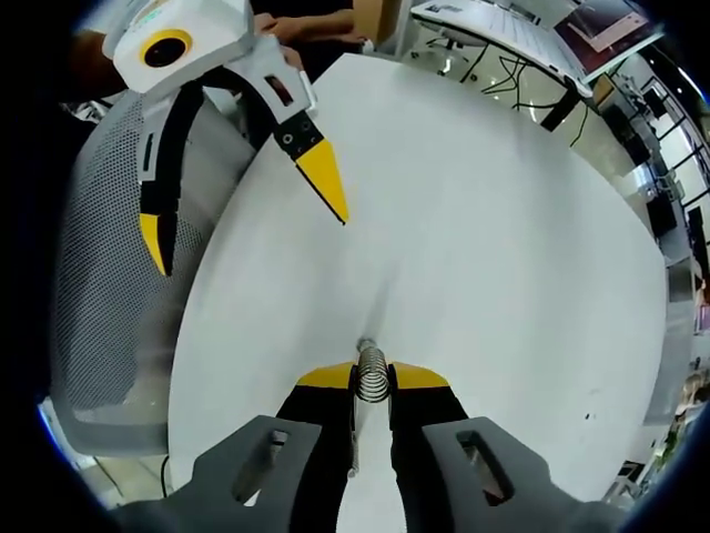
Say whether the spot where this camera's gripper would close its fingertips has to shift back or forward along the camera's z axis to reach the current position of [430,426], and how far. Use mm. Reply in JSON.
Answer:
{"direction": "back", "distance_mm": 70}

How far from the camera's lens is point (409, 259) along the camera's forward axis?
22.3 centimetres

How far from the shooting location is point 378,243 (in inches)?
8.85

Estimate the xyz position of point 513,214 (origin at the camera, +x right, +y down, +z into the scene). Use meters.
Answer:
(0.183, -0.059, 0.245)

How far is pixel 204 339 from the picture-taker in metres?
0.19

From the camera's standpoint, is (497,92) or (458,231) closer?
(458,231)

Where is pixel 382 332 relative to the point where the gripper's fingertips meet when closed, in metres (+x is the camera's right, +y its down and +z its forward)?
(0.012, 0.001, 0.080)

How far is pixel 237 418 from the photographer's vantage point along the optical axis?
0.17 m

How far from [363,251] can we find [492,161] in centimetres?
21.8

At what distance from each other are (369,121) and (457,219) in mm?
166

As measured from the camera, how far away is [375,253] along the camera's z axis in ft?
0.73

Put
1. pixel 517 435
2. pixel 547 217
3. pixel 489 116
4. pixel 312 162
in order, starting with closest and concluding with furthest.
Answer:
pixel 312 162, pixel 517 435, pixel 547 217, pixel 489 116

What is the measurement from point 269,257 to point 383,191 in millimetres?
134

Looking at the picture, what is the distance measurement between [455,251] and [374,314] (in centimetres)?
10.4

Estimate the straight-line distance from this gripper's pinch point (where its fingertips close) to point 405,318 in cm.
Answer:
9.1

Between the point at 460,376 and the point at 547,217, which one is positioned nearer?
the point at 460,376

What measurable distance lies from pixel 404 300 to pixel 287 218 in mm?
139

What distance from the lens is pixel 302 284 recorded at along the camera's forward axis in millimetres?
211

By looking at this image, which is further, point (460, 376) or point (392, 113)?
point (392, 113)

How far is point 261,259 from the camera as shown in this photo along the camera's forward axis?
214mm

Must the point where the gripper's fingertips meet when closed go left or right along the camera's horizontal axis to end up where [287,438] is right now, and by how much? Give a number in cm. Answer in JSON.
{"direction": "left", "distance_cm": 2.5}

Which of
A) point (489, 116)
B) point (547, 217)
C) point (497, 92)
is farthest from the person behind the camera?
point (497, 92)

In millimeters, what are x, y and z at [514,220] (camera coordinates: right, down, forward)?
(183, -52, 243)

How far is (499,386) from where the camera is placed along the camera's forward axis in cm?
19.6

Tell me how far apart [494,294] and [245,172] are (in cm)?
30.9

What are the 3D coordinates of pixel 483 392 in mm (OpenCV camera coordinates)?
(123, 134, 194)

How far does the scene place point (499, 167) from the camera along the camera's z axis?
262 mm
